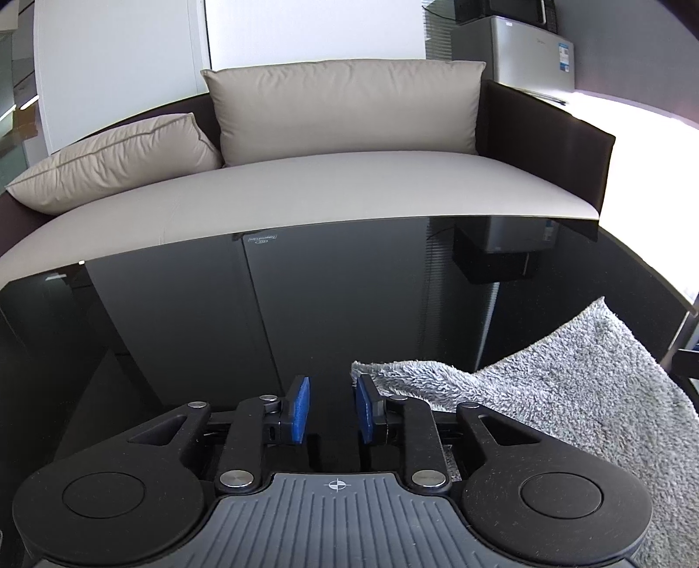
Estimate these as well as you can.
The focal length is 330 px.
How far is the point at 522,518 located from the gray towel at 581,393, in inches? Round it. 7 inches
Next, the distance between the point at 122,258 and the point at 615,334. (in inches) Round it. 24 inches
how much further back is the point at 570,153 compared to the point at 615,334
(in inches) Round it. 18 inches
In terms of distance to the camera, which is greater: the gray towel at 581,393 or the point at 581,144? the point at 581,144
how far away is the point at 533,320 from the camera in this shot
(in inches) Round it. 9 inches
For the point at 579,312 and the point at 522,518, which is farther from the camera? the point at 579,312
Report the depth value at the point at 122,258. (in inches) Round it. 16 inches
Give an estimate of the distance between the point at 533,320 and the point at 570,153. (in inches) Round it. 31 inches
